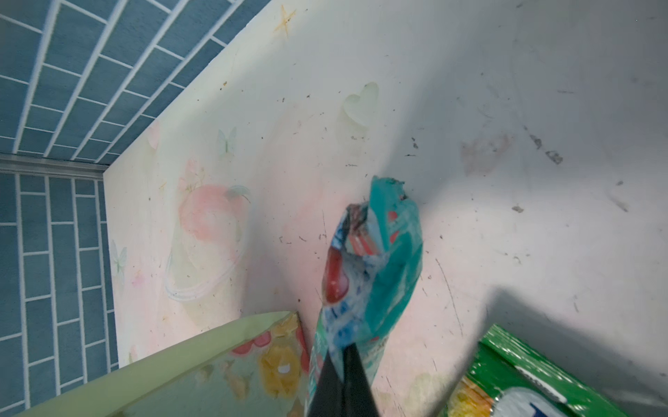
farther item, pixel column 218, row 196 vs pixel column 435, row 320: Pixel column 218, row 196
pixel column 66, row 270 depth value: 548 millimetres
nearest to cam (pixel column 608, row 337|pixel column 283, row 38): Pixel column 608, row 337
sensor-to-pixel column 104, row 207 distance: 610 millimetres
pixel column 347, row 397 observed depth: 67 millimetres
